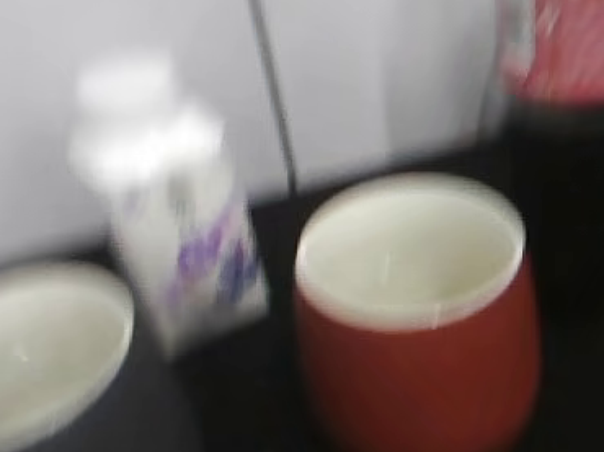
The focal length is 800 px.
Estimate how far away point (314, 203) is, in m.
0.43
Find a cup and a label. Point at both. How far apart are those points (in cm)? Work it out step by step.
Cup: at (418, 333), depth: about 24.0 cm
Label: at (599, 28), depth: about 25.9 cm
Difference in the image plane: about 11.4 cm
Depth difference = 25.9 - 24.0 = 1.9 cm
Straight-line distance = sqrt(difference in the image plane^2 + depth difference^2) = sqrt(11.4^2 + 1.9^2) = 11.6 cm
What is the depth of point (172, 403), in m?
0.27
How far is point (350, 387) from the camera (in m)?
0.26
